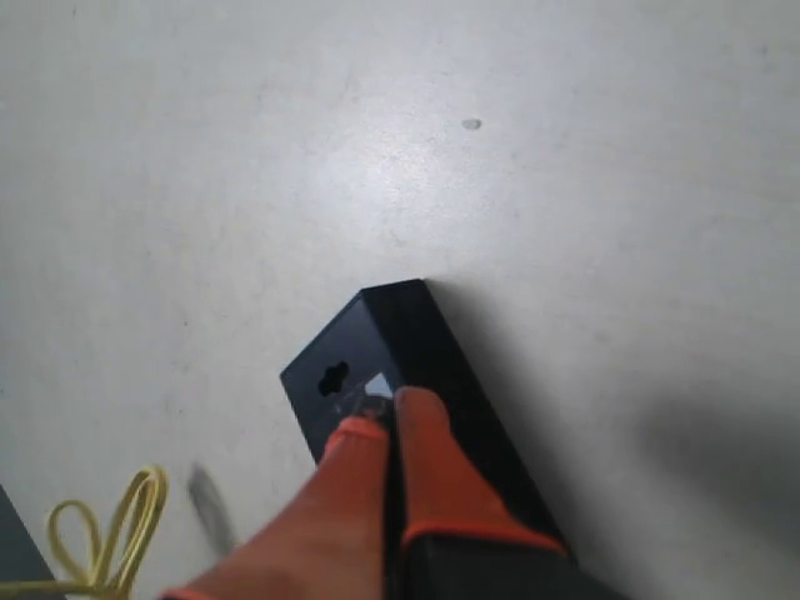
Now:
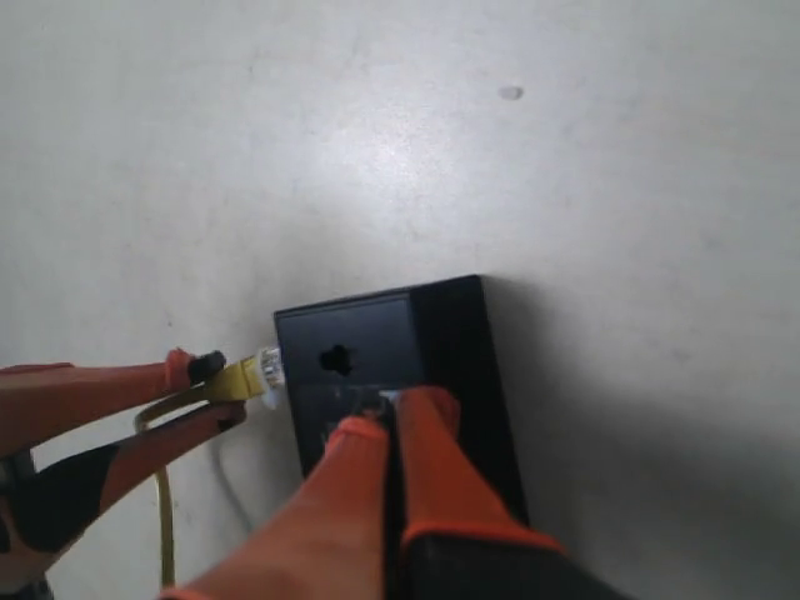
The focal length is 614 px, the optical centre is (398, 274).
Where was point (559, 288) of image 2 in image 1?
[511, 285]
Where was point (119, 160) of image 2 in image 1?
[140, 175]
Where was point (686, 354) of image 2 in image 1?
[608, 337]
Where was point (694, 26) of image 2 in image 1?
[608, 75]
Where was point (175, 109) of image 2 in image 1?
[192, 130]
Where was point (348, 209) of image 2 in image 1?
[341, 219]
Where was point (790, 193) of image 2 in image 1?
[679, 207]
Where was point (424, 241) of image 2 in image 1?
[404, 247]
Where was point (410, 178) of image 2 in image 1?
[393, 193]
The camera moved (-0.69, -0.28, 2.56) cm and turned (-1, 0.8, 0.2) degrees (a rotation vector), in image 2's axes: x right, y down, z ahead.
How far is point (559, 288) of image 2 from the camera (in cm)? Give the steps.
In image 1: (511, 285)
Lens distortion: small
With the camera's turn undone = (511, 285) rotated by (1, -0.8, -0.2) degrees = (502, 274)
Shift in x = 502 - 559 = -57 px
Pixels from centre = 502 - 398 = 104 px
Depth = (focal length · move right - pixels from centre · move ahead) / shift = (614 · (-0.69) - 104 · 2.56) / (-57) = (-423.66 - 266.24) / (-57) = -689.9 / (-57) = 12.1 cm
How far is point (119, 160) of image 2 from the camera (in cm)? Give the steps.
In image 1: (140, 175)
Lens distortion: small
With the camera's turn undone = (140, 175) rotated by (1, -0.8, -0.2) degrees = (129, 164)
Shift in x = 129 - 119 = 10 px
Pixels from centre = 129 - 398 = -269 px
Depth = (focal length · move right - pixels from centre · move ahead) / shift = (614 · (-0.69) - (-269) · 2.56) / 10 = (-423.66 - (-688.64)) / 10 = 264.98 / 10 = 26.5 cm
